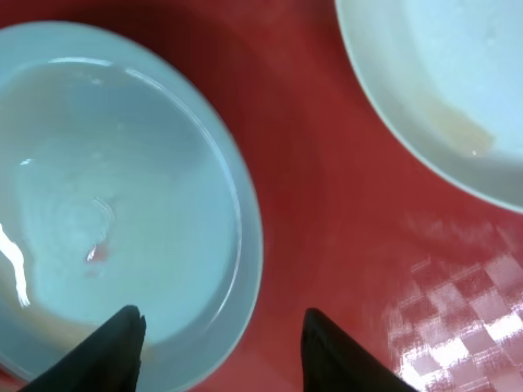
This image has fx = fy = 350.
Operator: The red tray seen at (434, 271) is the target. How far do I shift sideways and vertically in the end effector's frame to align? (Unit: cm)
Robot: The gripper should go 9.2 centimetres to the right and 2.1 centimetres down.
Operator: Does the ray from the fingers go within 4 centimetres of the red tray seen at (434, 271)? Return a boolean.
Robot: False
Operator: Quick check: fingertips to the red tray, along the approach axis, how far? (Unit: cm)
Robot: 5.2 centimetres along the approach axis.
